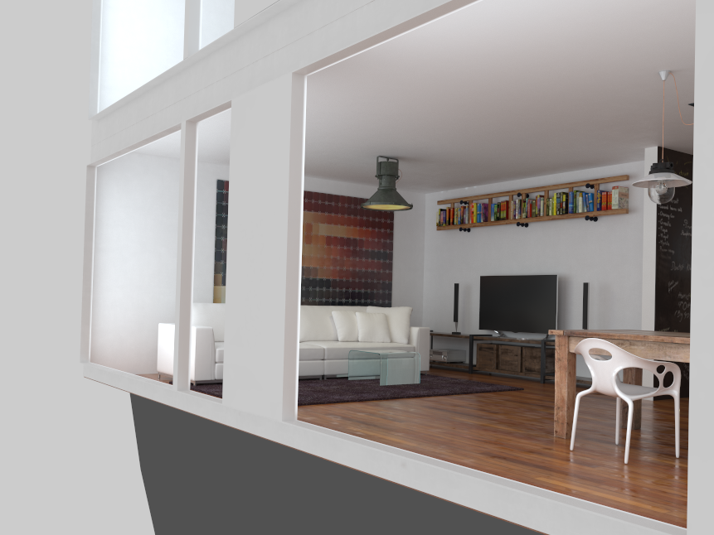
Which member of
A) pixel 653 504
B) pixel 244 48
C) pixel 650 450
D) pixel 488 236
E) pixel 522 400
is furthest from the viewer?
pixel 488 236

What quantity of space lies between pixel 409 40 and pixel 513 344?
564 centimetres

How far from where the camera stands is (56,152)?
9195mm

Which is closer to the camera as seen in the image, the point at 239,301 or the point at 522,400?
the point at 239,301

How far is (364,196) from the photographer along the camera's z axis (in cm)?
1021

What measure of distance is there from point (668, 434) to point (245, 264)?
3.24 meters

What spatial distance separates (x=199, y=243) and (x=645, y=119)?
5.02 m

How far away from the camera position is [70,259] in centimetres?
931

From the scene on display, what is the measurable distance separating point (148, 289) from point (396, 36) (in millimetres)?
5412

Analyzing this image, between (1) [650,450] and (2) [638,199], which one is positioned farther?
(2) [638,199]

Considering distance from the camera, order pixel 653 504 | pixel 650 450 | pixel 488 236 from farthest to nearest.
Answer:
1. pixel 488 236
2. pixel 650 450
3. pixel 653 504

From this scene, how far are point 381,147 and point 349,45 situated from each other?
3.78 metres

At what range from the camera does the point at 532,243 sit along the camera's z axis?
9.25 metres

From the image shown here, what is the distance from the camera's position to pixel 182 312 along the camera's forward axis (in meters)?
5.63

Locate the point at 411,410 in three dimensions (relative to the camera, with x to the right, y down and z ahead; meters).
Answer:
(0.45, 1.19, 6.10)

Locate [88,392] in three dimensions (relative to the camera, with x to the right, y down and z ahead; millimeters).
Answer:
(-3340, 1562, 9017)

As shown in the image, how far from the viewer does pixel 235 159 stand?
4.97m

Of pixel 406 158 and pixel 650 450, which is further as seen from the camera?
pixel 406 158

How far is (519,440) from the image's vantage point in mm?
4893

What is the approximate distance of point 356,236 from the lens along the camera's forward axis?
1010 cm

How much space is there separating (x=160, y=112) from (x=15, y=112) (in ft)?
11.1

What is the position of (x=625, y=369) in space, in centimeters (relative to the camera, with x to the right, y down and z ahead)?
(201, 77, 555)

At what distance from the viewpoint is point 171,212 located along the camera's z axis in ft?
27.9
